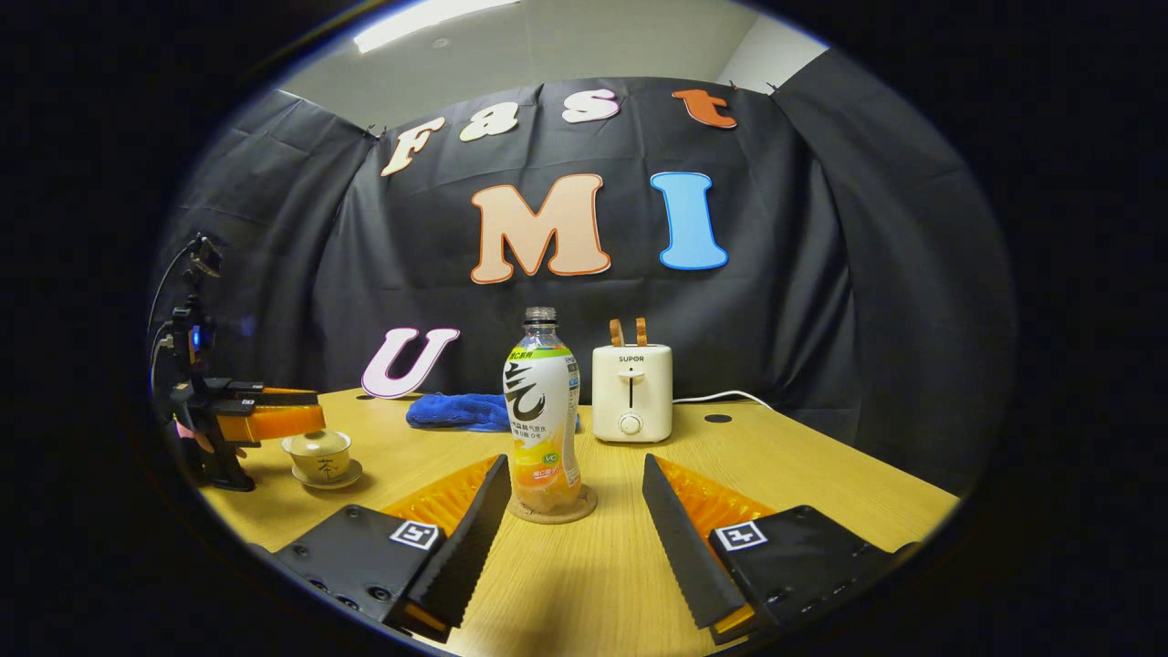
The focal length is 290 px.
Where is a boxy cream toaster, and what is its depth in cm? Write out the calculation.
Pixel: (630, 392)
Endpoints: (592, 393), (672, 393)
Apparent span = 672 - 592 = 80 px
True span ≈ 12.3 cm
Distance from the camera = focal length × true span / apparent span = 290 × 12.3 / 80 = 44.6 cm
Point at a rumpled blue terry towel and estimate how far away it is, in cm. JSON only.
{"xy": [455, 411], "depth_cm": 46.9}
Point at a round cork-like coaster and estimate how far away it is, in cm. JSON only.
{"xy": [553, 510], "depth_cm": 22.8}
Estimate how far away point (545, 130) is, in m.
0.76
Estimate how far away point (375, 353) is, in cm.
87.7
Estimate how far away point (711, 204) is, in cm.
63.0
